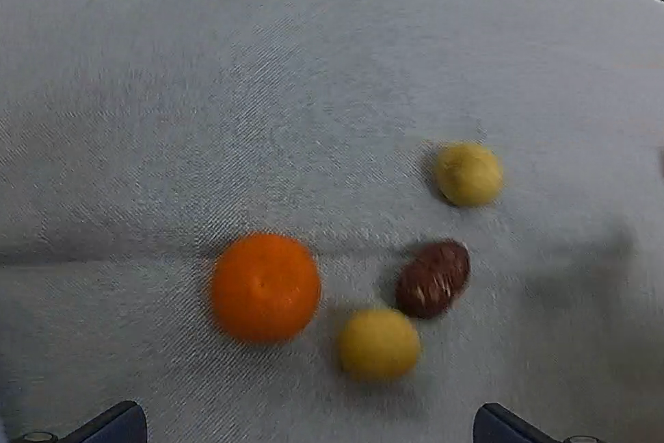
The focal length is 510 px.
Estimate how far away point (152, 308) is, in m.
0.170
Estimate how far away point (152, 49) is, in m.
0.197
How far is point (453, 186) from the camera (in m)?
0.188
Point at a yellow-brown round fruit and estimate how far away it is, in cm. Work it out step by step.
Position in the image: (379, 341)
Edges: (338, 344), (420, 344)
Apparent size = 420 - 338 = 82 px
True size ≈ 2.7 cm
Distance = focal length · true size / apparent size = 510 · 2.7 / 82 = 16.8 cm
